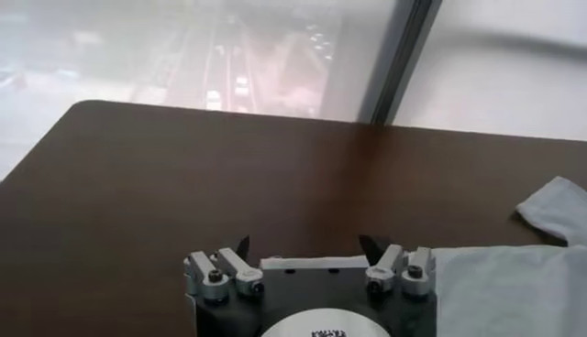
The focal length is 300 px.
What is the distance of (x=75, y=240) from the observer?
0.243 metres

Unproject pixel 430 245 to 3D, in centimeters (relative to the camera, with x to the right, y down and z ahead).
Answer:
(13.9, 7.8, 30.7)

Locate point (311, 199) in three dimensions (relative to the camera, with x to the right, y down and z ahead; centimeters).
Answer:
(1.8, 3.2, 33.1)

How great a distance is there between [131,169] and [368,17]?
1.649ft

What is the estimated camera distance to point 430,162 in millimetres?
431

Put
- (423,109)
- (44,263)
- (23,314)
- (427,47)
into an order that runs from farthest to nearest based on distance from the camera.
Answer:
(423,109) → (427,47) → (44,263) → (23,314)

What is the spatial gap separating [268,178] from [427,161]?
0.784 feet

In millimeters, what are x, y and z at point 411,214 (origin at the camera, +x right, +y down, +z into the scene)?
(132, 51, 340)

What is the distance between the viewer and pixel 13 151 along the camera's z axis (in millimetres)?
590

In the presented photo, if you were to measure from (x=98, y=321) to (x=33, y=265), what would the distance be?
0.239ft

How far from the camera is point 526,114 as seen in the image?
78.1cm

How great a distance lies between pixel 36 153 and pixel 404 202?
0.405 m

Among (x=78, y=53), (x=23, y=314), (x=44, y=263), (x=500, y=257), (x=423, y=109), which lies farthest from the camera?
(x=423, y=109)

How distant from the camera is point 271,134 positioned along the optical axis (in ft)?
1.370

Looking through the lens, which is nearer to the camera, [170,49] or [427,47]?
[170,49]

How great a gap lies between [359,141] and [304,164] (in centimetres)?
11.1

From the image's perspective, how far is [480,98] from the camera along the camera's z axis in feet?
2.421

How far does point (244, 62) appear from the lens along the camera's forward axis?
0.580 m

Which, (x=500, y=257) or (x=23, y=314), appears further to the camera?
(x=500, y=257)

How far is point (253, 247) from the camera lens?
269 mm

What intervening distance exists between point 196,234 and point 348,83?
498 mm

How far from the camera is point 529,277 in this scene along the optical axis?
0.967 feet
